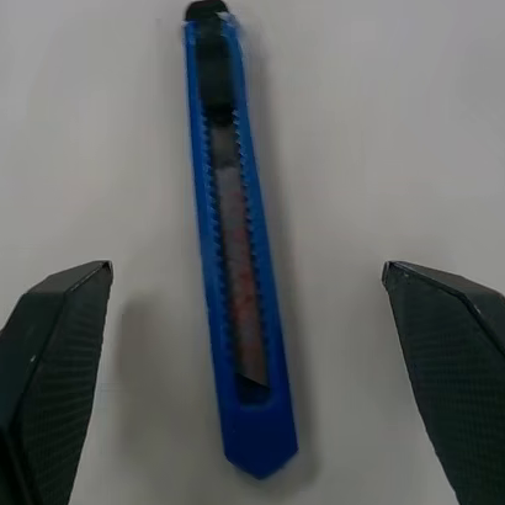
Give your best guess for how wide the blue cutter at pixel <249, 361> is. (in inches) approximately 0.6 in
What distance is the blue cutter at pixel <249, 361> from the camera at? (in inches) approximately 3.9 in
